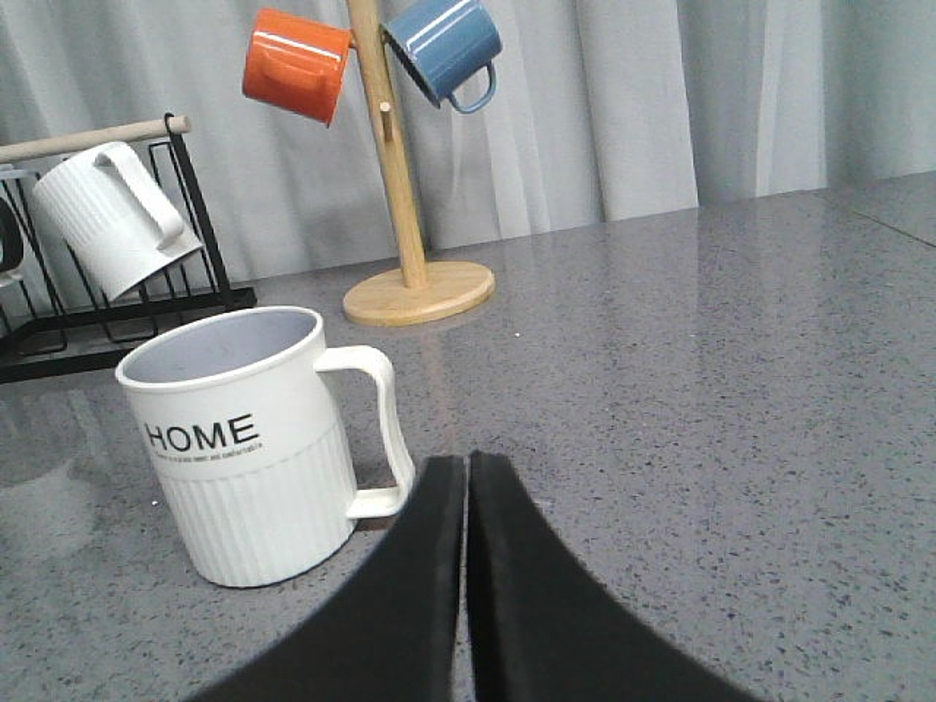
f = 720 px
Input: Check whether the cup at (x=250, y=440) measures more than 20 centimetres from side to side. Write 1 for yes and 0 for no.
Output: 0
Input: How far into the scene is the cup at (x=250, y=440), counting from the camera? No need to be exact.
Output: 27 centimetres
